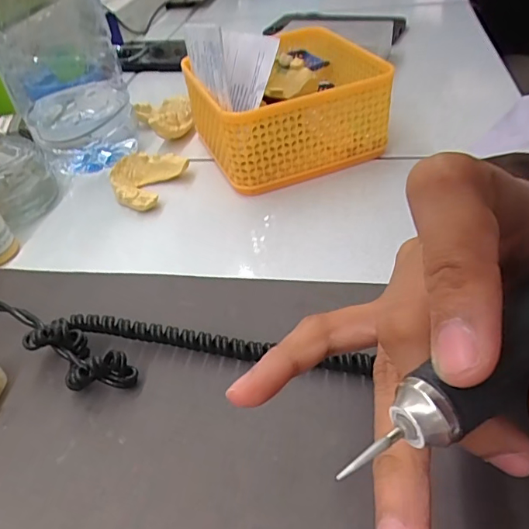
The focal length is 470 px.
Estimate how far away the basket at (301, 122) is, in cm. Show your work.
Edges: (196, 130), (393, 78)
Real span ≈ 16.4 cm
Span in the image = sqrt((393 - 196)^2 + (130 - 78)^2) = 204 px
Distance from the camera = focal length * real span / span in the image = 470 * 16.4 / 204 = 37.8 cm
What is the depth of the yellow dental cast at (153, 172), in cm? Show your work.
Edges: (110, 172), (184, 172)
Real span ≈ 5.6 cm
Span in the image = 184 - 110 = 74 px
Distance from the camera = focal length * real span / span in the image = 470 * 5.6 / 74 = 35.6 cm
